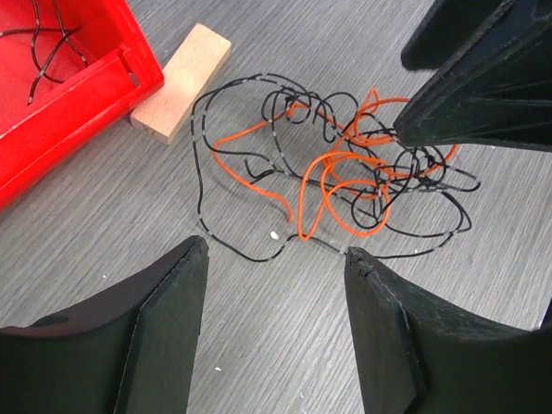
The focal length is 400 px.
Given the point at 439,403 and the point at 94,77, return the one closer to the camera. Answer in a sentence.
=> Weighing the point at 439,403 against the point at 94,77 for camera distance, the nearer is the point at 439,403.
does the point at 242,328 sit further than 400 mm away from the lens
Return a boolean.
=> False
Checking: how far is the point at 419,12 from my camera right now? I need it in millimeters. Answer in a sentence.
=> The depth of the point at 419,12 is 311 mm.
distance from camera to the point at 332,383? I need it in millimeters. Answer in a sentence.
=> The point at 332,383 lies at roughly 231 mm from the camera.
Which is closer: the point at 83,102, the point at 221,107? Answer in a sentence.
=> When the point at 83,102 and the point at 221,107 are compared by distance to the camera, the closer is the point at 83,102.
